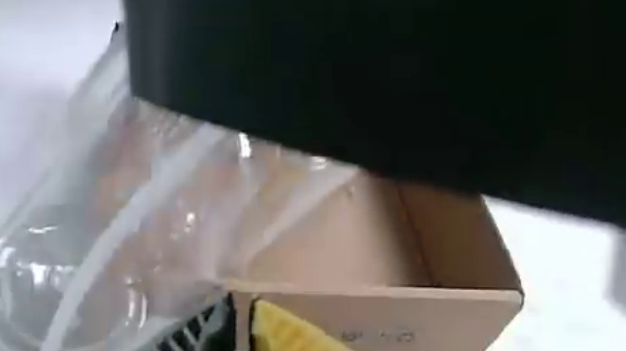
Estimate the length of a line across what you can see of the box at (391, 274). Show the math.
True span ≈ 10.9 cm
Edge pixels: (257, 255), (521, 293)
Apparent span = √((521 − 257)² + (293 − 255)²) = 267 px
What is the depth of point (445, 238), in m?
0.278
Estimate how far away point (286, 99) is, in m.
0.075
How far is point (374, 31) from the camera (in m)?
0.066
